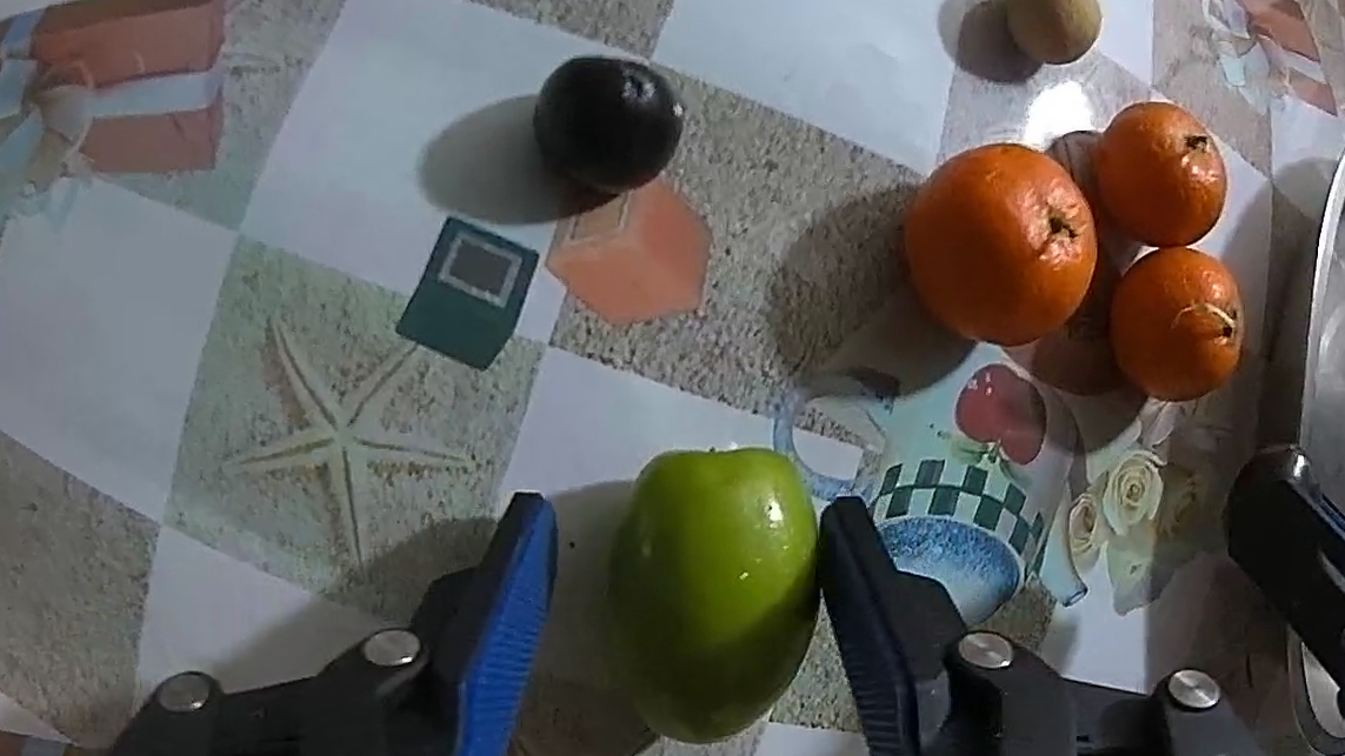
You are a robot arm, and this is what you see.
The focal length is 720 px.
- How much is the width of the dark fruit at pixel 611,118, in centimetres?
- Somewhere near 3 centimetres.
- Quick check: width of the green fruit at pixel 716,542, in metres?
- Just about 0.03 metres.
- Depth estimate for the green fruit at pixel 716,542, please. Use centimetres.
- The camera is 11 centimetres from the green fruit at pixel 716,542.
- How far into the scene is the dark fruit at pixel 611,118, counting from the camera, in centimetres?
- Maybe 12 centimetres.
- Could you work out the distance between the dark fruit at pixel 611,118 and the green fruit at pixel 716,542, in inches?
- About 3 inches, straight-line.
